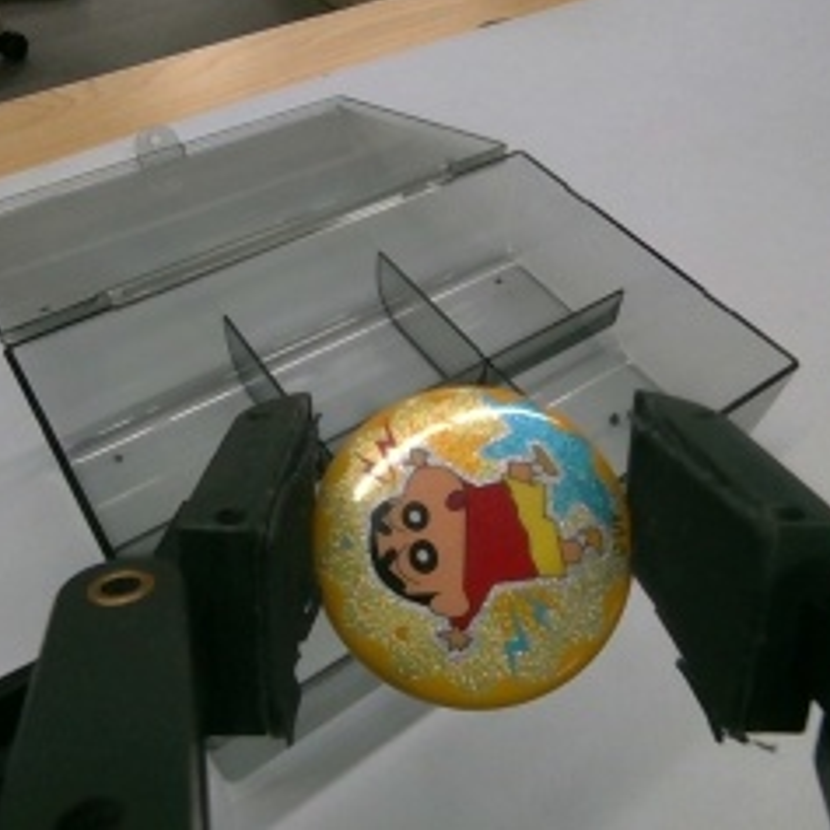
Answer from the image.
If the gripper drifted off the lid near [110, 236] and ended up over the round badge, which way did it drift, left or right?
Right

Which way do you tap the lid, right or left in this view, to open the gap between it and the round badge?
Left

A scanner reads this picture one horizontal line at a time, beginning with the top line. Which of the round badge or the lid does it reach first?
The lid

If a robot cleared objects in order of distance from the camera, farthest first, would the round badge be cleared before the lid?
No

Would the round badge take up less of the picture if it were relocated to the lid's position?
Yes

